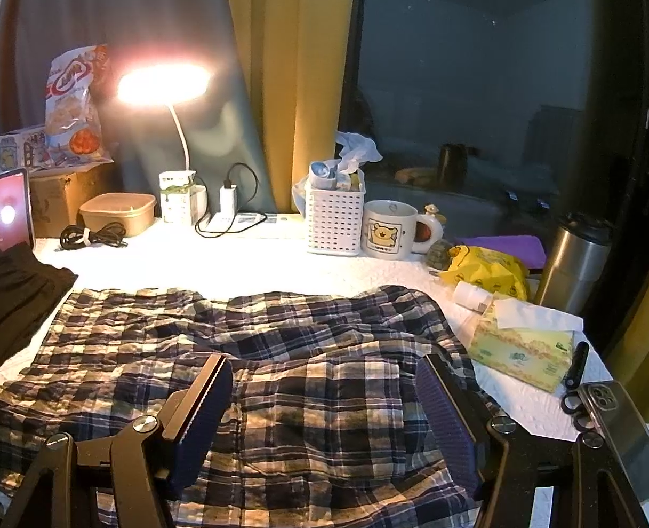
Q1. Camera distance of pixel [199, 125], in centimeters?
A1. About 54.8 cm.

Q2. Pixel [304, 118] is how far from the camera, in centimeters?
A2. 53.1 cm.

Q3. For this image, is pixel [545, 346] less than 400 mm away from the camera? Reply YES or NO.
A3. YES.

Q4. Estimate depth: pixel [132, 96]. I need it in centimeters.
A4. It's roughly 44.7 cm from the lens.

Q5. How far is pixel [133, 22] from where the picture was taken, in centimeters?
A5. It's roughly 43.6 cm from the lens.

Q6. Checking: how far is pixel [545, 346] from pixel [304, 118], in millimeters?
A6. About 498 mm apart.

